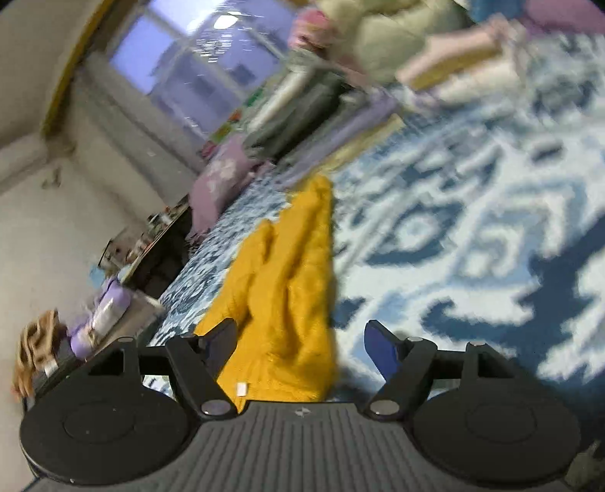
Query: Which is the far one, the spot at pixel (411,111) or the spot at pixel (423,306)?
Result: The spot at pixel (411,111).
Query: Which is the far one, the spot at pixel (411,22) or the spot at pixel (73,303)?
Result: The spot at pixel (73,303).
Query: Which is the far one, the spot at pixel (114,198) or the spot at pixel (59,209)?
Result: The spot at pixel (114,198).
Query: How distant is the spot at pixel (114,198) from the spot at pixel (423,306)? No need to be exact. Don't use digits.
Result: Nine feet.
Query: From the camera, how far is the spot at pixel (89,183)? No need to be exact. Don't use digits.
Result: Seven feet.
